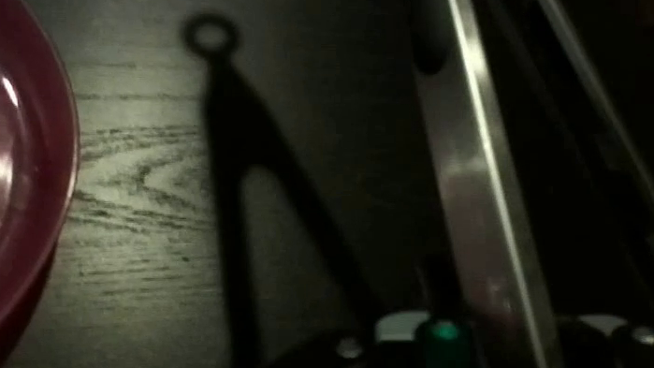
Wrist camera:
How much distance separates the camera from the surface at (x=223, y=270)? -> 23.9 centimetres
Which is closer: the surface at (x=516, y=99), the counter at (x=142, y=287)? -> The counter at (x=142, y=287)
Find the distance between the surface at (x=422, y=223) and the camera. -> 28.4 centimetres
